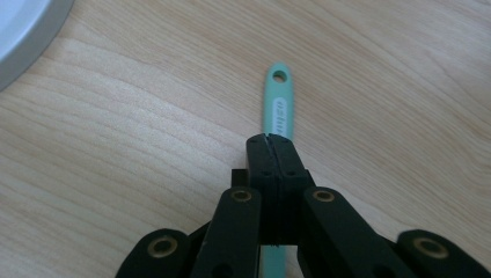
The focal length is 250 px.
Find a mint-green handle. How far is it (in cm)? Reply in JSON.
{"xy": [278, 86], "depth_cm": 12.9}
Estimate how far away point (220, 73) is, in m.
0.135
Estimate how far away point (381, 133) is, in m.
0.135
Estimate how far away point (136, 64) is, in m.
0.131
